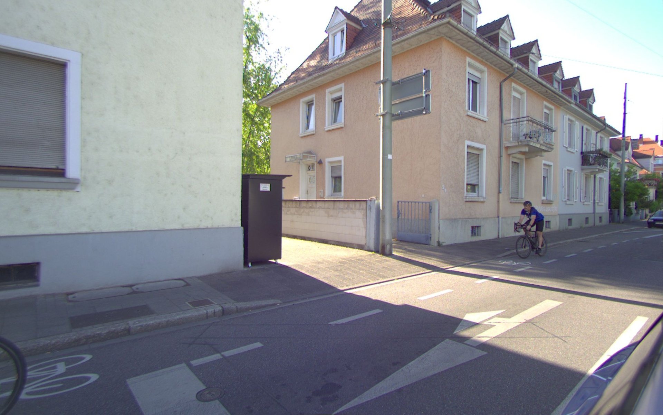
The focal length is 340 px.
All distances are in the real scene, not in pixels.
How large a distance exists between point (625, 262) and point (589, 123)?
19190mm

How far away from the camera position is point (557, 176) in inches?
783

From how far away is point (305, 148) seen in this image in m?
18.3

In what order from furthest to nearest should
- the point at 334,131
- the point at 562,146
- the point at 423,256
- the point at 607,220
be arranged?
the point at 607,220
the point at 562,146
the point at 334,131
the point at 423,256

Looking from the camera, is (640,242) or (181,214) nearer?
(181,214)

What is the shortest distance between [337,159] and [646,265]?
1138 centimetres

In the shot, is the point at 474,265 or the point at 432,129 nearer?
the point at 474,265

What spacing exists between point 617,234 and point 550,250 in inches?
392

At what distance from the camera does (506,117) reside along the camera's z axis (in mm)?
15457

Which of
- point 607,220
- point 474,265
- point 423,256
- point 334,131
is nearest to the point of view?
point 474,265

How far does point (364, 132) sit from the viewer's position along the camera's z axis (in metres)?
15.0

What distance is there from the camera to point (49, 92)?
5.31 metres

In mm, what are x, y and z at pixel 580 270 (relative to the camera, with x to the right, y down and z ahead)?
(5944, 1521, 8047)

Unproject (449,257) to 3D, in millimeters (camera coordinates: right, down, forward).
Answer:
(3449, 1476, 9680)

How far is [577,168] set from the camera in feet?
73.3

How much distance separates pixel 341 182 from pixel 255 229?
954 centimetres

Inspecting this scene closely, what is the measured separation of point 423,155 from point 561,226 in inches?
523

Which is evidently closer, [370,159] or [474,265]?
[474,265]

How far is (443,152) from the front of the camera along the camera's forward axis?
12.2m

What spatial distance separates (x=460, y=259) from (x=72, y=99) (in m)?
9.26

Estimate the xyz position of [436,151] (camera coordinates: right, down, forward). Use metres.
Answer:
(3.93, -1.80, 12.27)

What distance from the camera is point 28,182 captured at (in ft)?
16.3

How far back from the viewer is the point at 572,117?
22138 millimetres
